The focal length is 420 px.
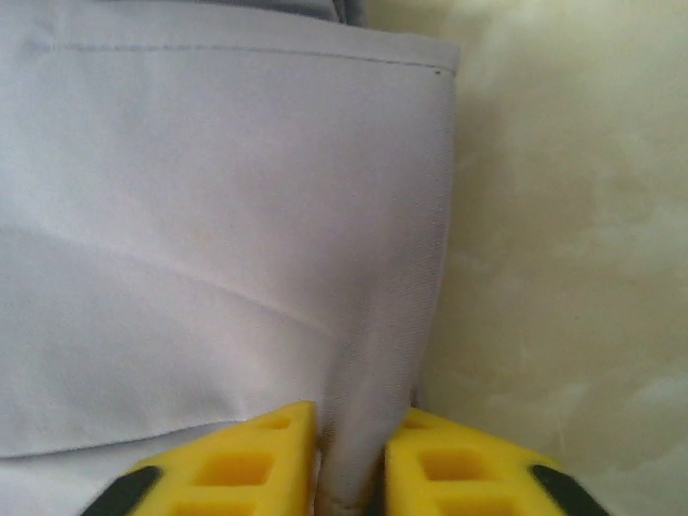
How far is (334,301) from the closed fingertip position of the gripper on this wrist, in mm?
32

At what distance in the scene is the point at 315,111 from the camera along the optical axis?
11.3cm

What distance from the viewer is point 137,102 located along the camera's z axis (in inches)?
5.13

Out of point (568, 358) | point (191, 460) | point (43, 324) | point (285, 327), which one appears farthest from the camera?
point (43, 324)

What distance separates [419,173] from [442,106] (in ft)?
0.053

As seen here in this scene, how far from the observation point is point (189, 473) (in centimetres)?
6.2

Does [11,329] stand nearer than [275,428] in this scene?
No

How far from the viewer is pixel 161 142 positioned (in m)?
0.127

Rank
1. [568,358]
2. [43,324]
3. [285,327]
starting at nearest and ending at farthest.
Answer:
[568,358]
[285,327]
[43,324]

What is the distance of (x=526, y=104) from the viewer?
92 millimetres

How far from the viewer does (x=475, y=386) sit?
0.324 feet

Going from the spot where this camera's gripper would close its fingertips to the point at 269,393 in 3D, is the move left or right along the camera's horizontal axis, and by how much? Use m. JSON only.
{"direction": "left", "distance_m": 0.022}

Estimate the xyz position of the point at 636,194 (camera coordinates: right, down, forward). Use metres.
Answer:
(0.057, -0.013, 0.082)

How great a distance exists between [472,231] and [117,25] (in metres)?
0.127

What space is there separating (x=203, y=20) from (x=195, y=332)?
92 mm

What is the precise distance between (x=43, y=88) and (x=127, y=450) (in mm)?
124

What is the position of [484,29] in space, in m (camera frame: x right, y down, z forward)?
(0.032, -0.054, 0.097)

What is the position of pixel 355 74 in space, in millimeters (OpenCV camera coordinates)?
(3, -49, 109)

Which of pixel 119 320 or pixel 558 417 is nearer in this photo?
pixel 558 417

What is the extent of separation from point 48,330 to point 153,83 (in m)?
0.091

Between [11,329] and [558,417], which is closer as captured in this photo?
[558,417]

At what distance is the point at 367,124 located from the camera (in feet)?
0.354

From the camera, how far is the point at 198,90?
4.85 inches

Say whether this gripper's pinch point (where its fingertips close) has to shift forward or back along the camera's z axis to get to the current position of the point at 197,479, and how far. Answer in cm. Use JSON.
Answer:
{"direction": "back", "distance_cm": 3.2}

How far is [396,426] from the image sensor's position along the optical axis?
7.6cm

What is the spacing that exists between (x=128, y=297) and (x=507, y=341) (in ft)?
0.371

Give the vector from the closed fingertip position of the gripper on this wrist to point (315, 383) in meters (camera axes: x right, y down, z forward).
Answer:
(-0.008, -0.003, 0.022)
